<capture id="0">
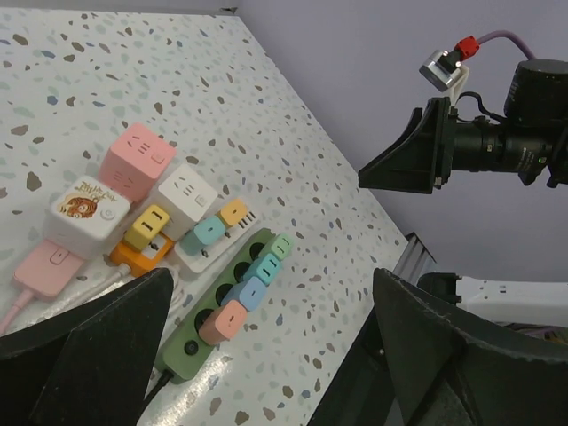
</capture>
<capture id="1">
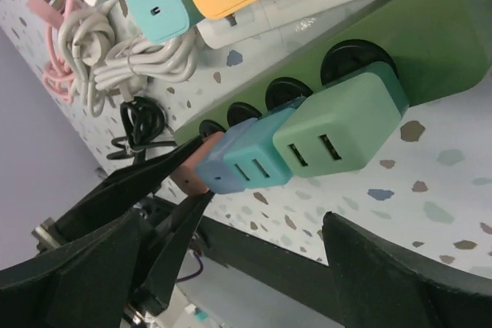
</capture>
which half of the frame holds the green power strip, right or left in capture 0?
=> left
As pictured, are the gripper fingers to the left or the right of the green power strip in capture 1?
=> left
